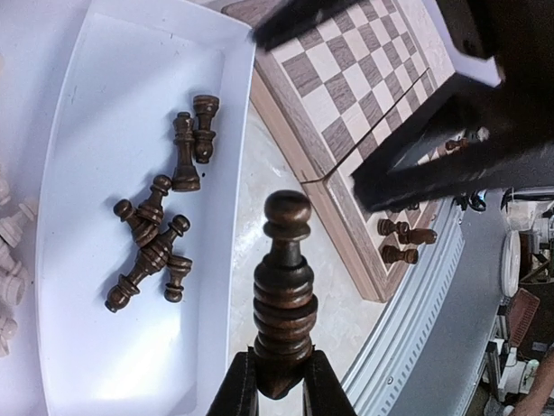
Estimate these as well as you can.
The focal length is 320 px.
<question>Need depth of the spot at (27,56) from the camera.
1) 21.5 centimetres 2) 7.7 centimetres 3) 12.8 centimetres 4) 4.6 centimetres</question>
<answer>3</answer>
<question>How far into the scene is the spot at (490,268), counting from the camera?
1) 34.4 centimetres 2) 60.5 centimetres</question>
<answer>2</answer>
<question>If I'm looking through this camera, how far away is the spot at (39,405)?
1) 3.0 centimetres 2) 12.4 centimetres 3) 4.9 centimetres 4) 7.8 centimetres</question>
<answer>2</answer>
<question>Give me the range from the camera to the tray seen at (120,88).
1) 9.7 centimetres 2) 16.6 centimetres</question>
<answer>2</answer>
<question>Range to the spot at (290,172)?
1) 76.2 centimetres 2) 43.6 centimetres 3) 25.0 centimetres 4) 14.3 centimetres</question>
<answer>3</answer>
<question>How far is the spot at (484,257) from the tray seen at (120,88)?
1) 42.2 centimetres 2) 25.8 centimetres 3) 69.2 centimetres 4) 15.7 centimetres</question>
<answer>3</answer>
